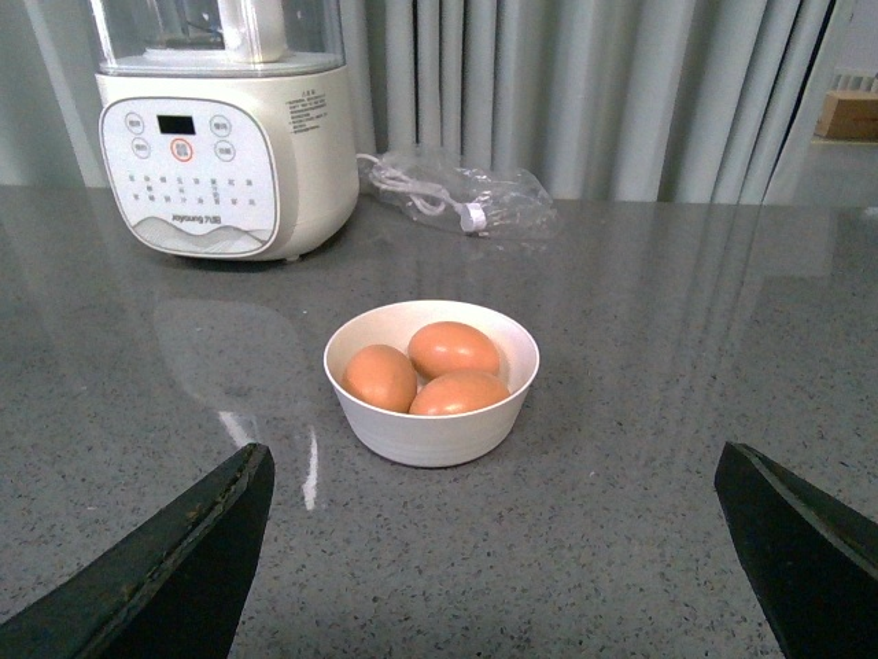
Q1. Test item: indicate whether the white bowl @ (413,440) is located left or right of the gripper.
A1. left

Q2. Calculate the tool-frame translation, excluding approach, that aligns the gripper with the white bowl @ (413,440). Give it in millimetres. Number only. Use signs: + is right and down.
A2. [-21, 107]

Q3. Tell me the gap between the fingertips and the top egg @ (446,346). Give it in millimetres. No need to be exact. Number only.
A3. 223

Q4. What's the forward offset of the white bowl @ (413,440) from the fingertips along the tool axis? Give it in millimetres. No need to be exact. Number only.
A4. 129

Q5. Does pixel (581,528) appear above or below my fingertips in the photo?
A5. below

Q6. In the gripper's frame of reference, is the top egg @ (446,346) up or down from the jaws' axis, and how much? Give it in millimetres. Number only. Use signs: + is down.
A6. 97

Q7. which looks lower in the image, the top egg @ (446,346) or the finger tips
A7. the finger tips

